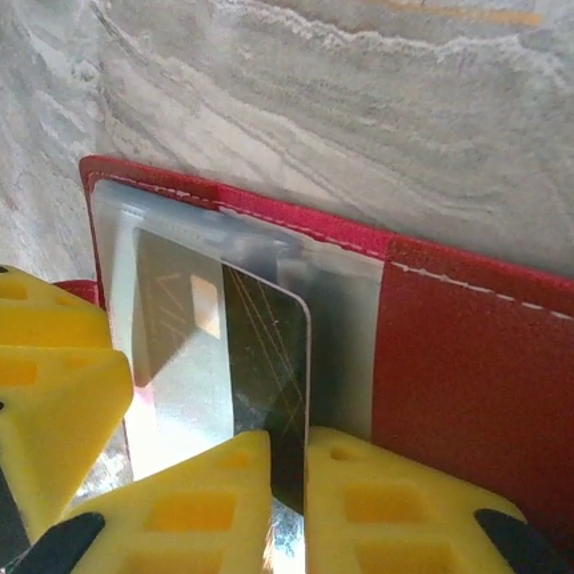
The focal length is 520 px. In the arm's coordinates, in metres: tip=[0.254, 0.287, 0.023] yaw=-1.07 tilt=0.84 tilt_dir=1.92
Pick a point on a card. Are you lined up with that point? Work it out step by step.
Card: at (263, 352)
Where the gripper would land, going straight down: (289, 455)
Offset right in the image: about -0.005 m
Offset up in the image: about 0.020 m
Image right, in the arm's axes = (cos(yaw), sin(yaw)) = (cos(-1.07), sin(-1.07)) = (0.480, -0.877)
Image up, in the arm's axes = (-sin(yaw), cos(yaw)) = (0.877, 0.480)
Move = offset right * image right + offset up * image up = -0.005 * (0.480, -0.877) + 0.020 * (0.877, 0.480) = (0.015, 0.014) m
Target = tip + move = (0.254, 0.287) + (0.015, 0.014) = (0.269, 0.301) m
Length of the move = sqrt(0.015^2 + 0.014^2) = 0.021 m
Lined up (within 0.02 m)? 0.021 >= 0.02, so no
